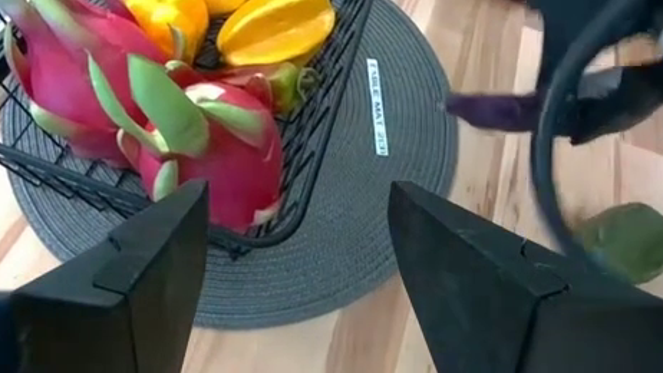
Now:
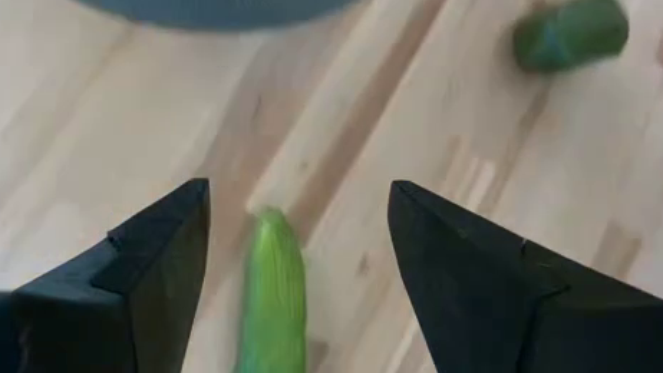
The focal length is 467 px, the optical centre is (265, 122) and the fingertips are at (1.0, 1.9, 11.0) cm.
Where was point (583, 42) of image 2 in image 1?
[637, 257]
